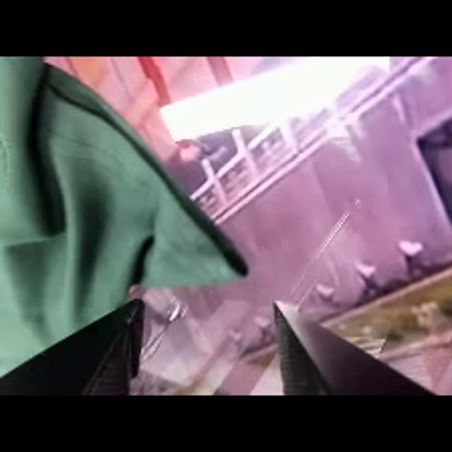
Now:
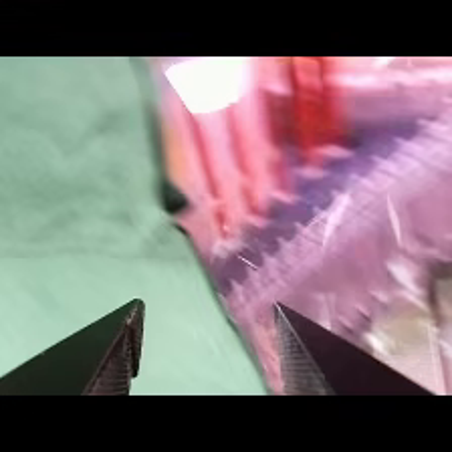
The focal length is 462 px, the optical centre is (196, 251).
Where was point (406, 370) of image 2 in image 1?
[415, 214]
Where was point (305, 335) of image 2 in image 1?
on the gripper
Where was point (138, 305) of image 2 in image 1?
on the gripper
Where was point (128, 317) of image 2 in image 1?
on the gripper
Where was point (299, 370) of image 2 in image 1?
on the gripper
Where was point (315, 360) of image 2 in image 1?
on the gripper
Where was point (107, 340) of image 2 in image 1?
on the gripper
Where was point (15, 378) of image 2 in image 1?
on the gripper
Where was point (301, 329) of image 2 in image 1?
on the gripper
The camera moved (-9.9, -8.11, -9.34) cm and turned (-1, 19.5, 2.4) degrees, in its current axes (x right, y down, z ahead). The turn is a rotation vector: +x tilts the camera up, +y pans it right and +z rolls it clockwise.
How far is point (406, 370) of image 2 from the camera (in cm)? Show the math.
Same point in image 1: (415, 214)
Lens distortion: small
Without the rotation = (415, 214) rotated by (1, -19.5, -2.4) degrees = (242, 204)
Parallax in y = 204 - 370 = -166 px
Pixels from centre = 204 - 251 = -47 px
Depth = (focal length * move down - pixels from centre * move ahead) / parallax = (462 * (-8.11) - (-47) * (-9.34)) / (-166) = (-3746.82 - 438.98) / (-166) = -4185.8 / (-166) = 25.2 cm
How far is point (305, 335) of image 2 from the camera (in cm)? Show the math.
Same point in image 1: it moves with the camera, so can't triangulate
Estimated depth ≈ 13.3 cm
